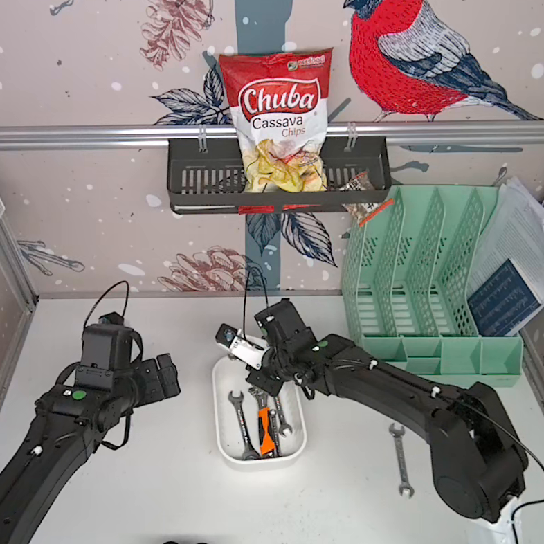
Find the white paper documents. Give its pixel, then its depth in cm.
(521, 228), 100.3 cm
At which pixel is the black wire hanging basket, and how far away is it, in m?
(205, 176), 0.964 m
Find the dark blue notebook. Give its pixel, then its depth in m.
(504, 298), 1.041 m
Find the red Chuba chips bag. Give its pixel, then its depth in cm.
(283, 138), 85.8 cm
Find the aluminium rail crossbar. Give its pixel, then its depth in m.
(500, 134), 0.954 m
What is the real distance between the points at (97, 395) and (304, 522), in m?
0.470
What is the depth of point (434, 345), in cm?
104.4
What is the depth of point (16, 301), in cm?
124.9
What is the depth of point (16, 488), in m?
0.481
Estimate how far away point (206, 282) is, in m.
1.265
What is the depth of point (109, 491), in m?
0.916
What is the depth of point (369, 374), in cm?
64.8
